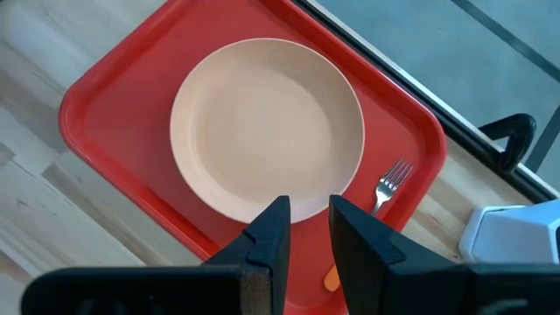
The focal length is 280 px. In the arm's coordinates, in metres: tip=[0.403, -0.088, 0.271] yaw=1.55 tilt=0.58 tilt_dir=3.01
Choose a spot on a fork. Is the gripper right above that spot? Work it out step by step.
Fork: pixel (389, 183)
Where the gripper would land: (278, 218)
Error right in the image ≈ 0.160 m
Error up in the image ≈ 0.049 m
Image right, in the arm's axes = (cos(yaw), sin(yaw)) = (cos(1.55), sin(1.55)) = (0.021, 1.000)
Image up, in the arm's axes = (-sin(yaw), cos(yaw)) = (-1.000, 0.021)
Move = error right × image right + error up × image up = 0.160 × (0.021, 1.000) + 0.049 × (-1.000, 0.021) = (-0.046, 0.161) m
Target = tip + move = (0.403, -0.088) + (-0.046, 0.161) = (0.357, 0.073) m
Distance to move = √((-0.046)² + 0.161²) = 0.167 m
Lined up (within 0.02 m)? 0.167 ≥ 0.02, so no
